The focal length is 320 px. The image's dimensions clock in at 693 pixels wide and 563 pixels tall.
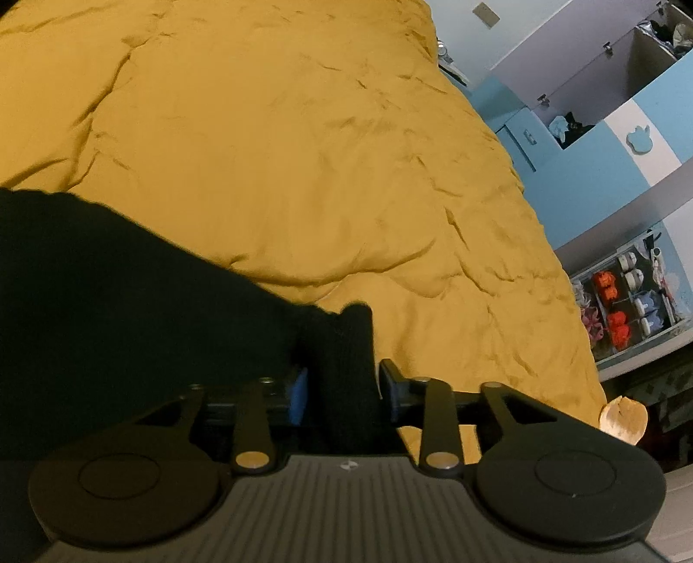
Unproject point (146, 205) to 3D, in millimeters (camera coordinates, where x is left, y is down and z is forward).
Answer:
(130, -50, 176)

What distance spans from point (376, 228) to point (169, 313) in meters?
0.189

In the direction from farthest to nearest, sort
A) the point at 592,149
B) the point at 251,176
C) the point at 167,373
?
the point at 592,149, the point at 251,176, the point at 167,373

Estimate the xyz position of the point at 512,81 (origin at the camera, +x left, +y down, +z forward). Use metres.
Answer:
(-0.844, -1.035, 1.272)

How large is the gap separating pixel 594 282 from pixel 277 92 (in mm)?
1672

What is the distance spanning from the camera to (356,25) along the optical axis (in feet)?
2.132

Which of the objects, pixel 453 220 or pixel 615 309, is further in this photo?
pixel 615 309

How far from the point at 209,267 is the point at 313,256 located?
0.079 metres

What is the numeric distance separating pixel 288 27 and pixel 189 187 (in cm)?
45.4

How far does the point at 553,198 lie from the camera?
126.7cm

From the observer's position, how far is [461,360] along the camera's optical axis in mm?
262

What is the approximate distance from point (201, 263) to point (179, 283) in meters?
0.019

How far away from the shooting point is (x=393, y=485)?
2.26 inches

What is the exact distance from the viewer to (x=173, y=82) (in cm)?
23.6

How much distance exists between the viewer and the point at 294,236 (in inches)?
9.11

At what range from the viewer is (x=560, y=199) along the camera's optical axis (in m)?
1.238

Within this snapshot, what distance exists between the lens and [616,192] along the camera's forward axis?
0.982 metres

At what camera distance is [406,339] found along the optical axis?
0.243 metres

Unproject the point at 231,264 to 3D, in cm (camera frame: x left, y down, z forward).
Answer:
(7.3, -1.1, 19.5)

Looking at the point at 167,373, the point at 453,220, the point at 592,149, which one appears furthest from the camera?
the point at 592,149

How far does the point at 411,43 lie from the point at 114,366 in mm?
1189

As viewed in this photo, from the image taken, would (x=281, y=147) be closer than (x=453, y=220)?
Yes

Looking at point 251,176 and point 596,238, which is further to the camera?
point 596,238
